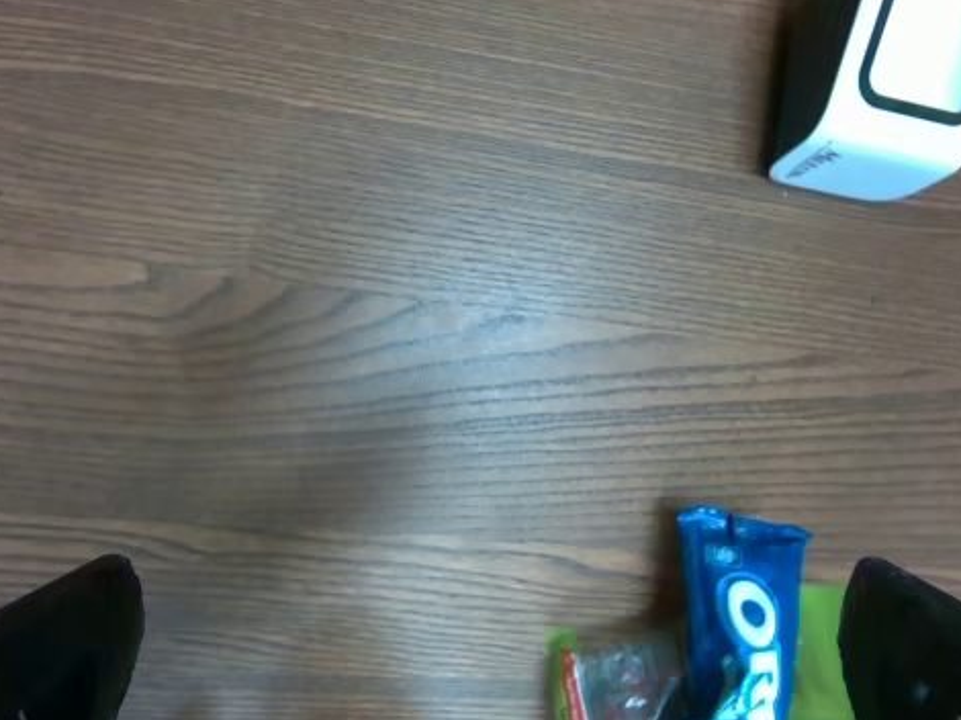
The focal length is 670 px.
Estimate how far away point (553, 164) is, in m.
0.36
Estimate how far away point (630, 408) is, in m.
0.36
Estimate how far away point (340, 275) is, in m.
0.34
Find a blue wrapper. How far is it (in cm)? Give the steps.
Pixel: (745, 553)
Edge pixels: (690, 616), (798, 616)
Apparent size = 798 − 690 = 108 px
Actual size ≈ 5.0 cm
Depth = focal length × actual size ÷ apparent size = 670 × 5.0 ÷ 108 = 31.0 cm
